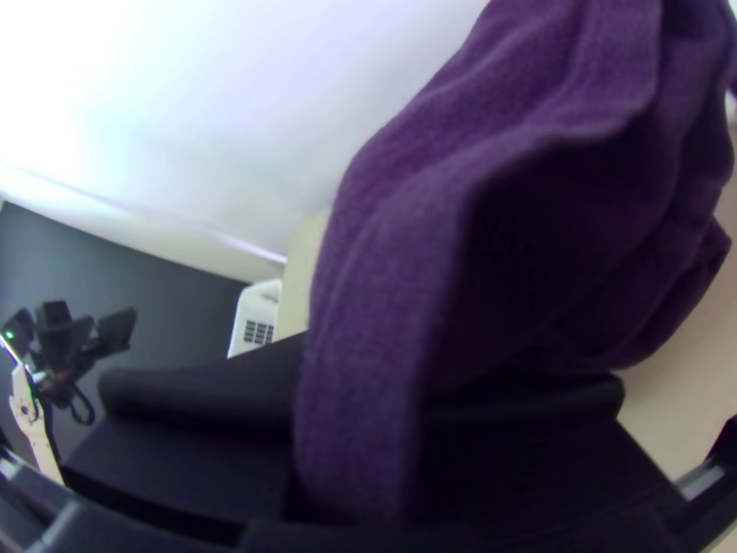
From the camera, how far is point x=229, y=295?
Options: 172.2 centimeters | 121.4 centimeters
172.2 centimeters
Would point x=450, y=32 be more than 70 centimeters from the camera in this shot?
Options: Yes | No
No
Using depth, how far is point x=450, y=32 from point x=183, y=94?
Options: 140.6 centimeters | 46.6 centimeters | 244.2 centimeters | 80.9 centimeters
46.6 centimeters
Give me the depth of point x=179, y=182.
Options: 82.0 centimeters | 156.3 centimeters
82.0 centimeters
